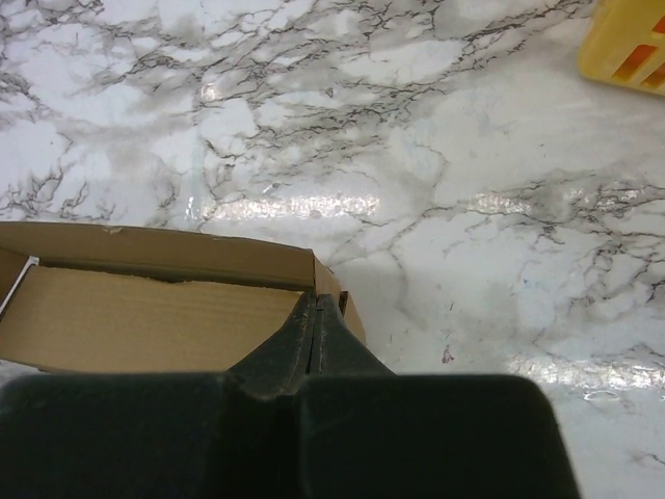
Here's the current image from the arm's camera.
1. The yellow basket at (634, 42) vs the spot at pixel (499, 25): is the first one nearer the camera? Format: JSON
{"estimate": true}
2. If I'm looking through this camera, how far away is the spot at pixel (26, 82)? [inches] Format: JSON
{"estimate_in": 12.8}
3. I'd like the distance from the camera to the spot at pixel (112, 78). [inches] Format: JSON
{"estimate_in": 12.1}
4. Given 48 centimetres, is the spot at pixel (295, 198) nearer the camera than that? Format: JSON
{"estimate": true}
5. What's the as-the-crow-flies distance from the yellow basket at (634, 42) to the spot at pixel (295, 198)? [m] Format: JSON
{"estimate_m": 0.191}
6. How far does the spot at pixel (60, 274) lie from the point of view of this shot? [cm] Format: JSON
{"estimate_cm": 22.1}
